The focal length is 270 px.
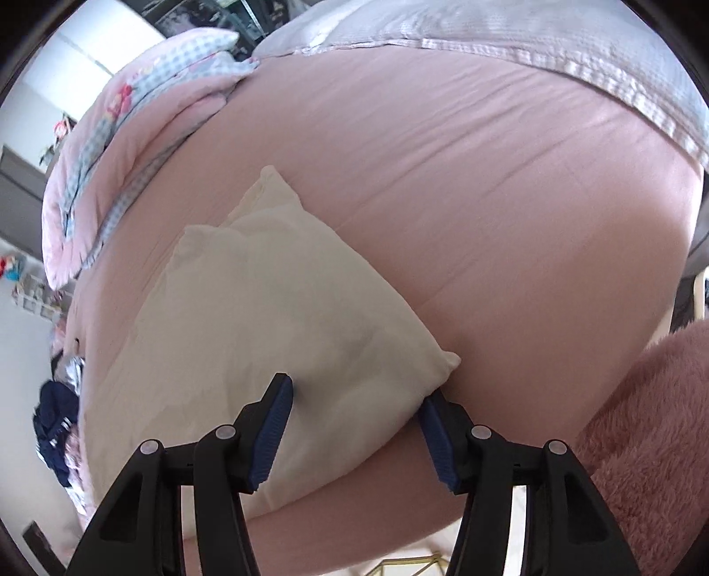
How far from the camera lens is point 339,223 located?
6.64 inches

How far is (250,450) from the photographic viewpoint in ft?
0.218

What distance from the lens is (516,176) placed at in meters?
0.127

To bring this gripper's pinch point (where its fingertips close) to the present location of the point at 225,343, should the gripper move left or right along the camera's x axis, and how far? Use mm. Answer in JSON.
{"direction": "left", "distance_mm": 86}

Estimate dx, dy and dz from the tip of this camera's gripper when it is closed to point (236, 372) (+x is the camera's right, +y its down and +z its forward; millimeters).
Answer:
(-73, 4, 25)

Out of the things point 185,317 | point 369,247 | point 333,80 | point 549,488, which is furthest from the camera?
point 333,80

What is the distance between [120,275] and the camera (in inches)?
14.94

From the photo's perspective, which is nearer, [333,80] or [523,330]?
[523,330]

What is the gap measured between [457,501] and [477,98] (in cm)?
27.1

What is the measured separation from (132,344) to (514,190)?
393 mm

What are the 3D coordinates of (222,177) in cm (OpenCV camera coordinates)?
(-16.3, -16.1, 28.3)

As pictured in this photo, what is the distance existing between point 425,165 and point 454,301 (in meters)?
0.096

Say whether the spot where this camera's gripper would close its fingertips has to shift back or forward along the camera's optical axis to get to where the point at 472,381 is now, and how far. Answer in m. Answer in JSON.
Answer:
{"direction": "back", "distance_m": 0.022}

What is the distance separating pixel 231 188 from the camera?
25.8cm

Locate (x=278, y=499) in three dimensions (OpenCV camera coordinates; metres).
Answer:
(-0.042, 0.106, 0.119)

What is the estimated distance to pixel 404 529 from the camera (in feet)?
0.305

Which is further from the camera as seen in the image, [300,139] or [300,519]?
[300,139]

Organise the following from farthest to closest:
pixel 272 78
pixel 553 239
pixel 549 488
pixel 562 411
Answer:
pixel 272 78
pixel 553 239
pixel 562 411
pixel 549 488

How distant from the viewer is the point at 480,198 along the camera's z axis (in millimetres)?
133

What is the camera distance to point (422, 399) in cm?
9.9

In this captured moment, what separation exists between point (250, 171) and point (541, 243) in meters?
0.274

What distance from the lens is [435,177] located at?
0.491 feet

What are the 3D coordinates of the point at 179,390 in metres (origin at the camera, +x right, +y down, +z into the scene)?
(-0.140, 0.067, 0.180)

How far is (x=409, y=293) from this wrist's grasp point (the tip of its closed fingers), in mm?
51

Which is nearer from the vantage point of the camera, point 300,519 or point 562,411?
point 562,411

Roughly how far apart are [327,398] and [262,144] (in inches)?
11.49

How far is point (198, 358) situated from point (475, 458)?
189 mm
